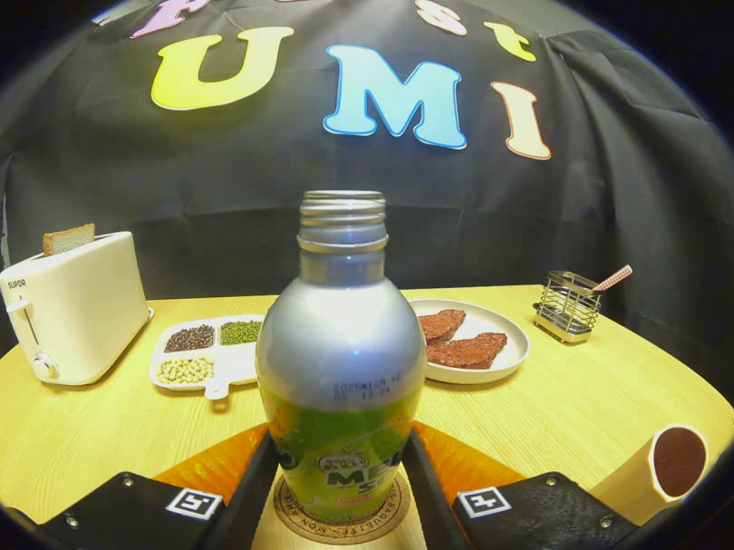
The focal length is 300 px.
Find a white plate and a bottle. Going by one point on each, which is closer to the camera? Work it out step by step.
White plate: pixel (484, 322), depth ≈ 41.5 cm
Bottle: pixel (339, 342), depth ≈ 8.2 cm
Comparison: 8.2 < 41.5
Answer: bottle
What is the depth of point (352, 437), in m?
0.09
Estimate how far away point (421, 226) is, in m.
0.60
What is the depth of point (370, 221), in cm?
8.2
